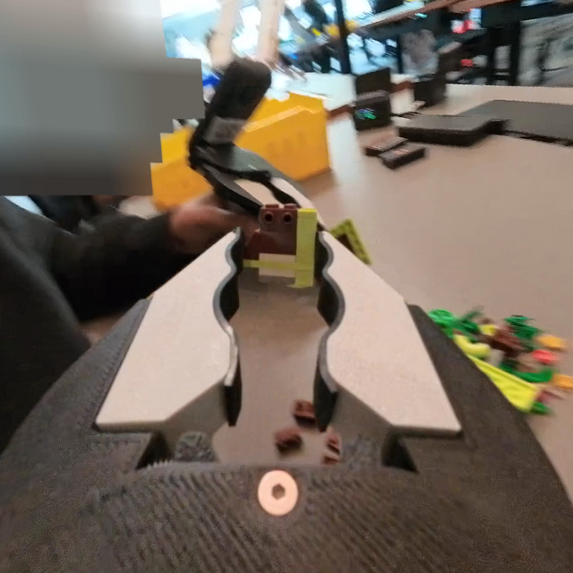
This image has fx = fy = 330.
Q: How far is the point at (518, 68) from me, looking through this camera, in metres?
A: 1.973 metres
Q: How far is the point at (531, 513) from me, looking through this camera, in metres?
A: 0.055 metres
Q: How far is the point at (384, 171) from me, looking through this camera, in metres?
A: 0.459 metres
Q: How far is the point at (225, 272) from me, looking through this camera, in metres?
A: 0.105 metres
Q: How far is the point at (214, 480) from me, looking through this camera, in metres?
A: 0.053 metres
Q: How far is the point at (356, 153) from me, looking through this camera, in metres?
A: 0.548 metres
